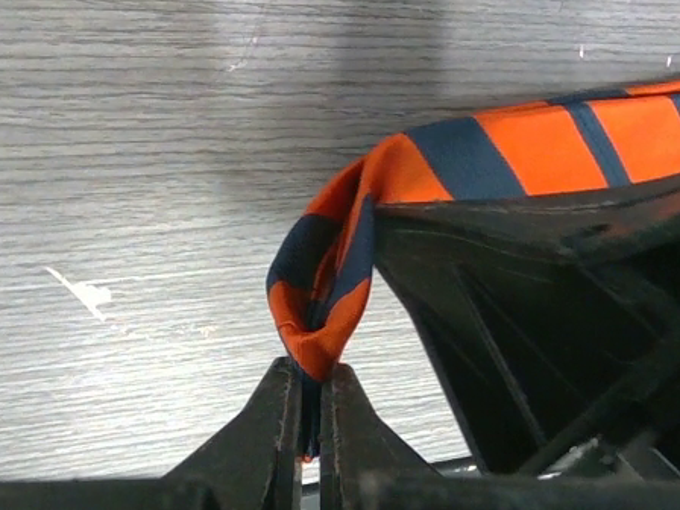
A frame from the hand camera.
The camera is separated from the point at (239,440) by 9.3 cm.
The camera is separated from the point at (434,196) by 18.9 cm.
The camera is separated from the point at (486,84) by 20.1 cm.
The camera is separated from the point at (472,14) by 18.9 cm.
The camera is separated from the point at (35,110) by 16.4 cm.
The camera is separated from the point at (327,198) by 16.6 cm.
